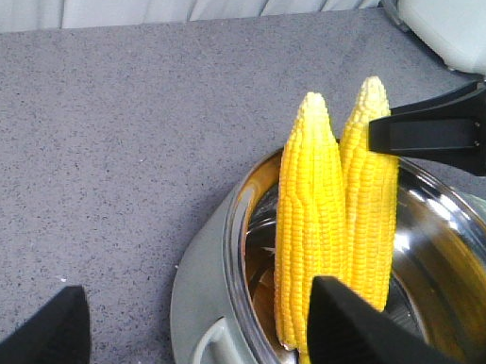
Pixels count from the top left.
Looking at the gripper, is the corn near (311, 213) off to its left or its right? right
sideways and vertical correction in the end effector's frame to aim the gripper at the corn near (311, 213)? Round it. 8 cm right / 5 cm down
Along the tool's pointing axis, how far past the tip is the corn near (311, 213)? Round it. 18 cm
